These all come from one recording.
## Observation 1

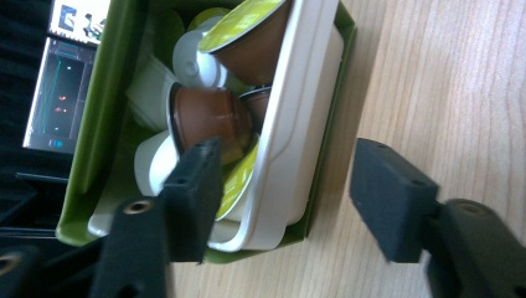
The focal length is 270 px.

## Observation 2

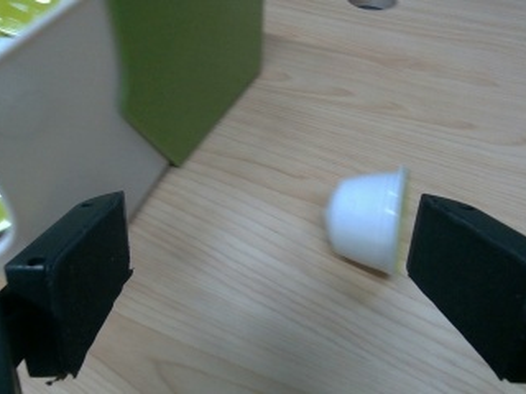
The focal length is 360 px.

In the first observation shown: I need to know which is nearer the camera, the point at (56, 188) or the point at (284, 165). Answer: The point at (284, 165).
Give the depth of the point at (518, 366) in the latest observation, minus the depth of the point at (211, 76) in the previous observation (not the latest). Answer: -76 mm.
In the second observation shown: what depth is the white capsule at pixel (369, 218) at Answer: 153 mm.
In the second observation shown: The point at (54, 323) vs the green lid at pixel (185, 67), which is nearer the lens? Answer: The point at (54, 323).
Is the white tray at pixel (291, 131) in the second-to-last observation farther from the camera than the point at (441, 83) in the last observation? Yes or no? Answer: No.
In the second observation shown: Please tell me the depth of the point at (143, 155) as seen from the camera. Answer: 185 mm.
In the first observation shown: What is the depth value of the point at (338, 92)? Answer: 171 mm.
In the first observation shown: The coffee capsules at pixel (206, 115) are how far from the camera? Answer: 129 mm.
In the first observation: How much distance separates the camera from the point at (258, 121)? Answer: 143 mm.
